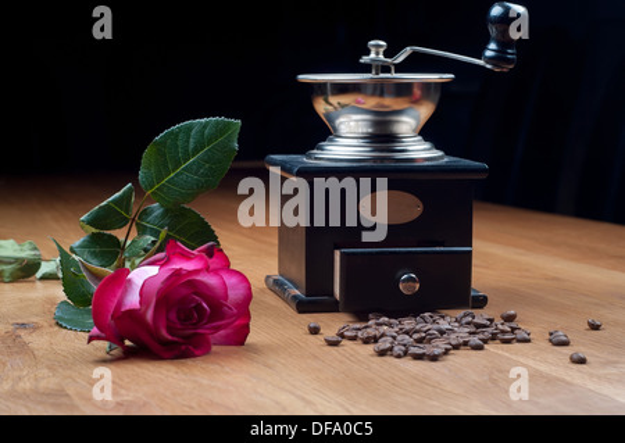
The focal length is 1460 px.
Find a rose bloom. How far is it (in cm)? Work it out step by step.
Position in the image: (174, 303)
Endpoints: (92, 313), (250, 295)
Size in the image = √((250 - 92)² + (313 - 295)²) = 159 px
Real size ≈ 9.0 cm
Distance = focal length · real size / size in the image = 1460 · 9.0 / 159 = 82.6 cm
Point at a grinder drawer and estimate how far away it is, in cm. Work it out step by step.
Position in the image: (402, 279)
Endpoints: (335, 281), (470, 277)
Size in the image = √((470 - 335)² + (281 - 277)²) = 135 px
Real size ≈ 8.8 cm
Distance = focal length · real size / size in the image = 1460 · 8.8 / 135 = 95.2 cm
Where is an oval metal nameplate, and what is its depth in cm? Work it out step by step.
Position in the image: (393, 207)
Endpoints: (359, 206), (422, 207)
Size in the image = √((422 - 359)² + (207 - 206)²) = 63 px
Real size ≈ 4.3 cm
Distance = focal length · real size / size in the image = 1460 · 4.3 / 63 = 99.7 cm
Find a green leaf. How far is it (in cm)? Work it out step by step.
Position in the image: (188, 160)
Endpoints: (146, 190), (239, 122)
Size in the image = √((239 - 146)² + (190 - 122)²) = 115 px
Real size ≈ 7.0 cm
Distance = focal length · real size / size in the image = 1460 · 7.0 / 115 = 88.9 cm
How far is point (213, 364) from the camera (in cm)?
82.8
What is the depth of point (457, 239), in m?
0.998
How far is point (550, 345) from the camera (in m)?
0.878
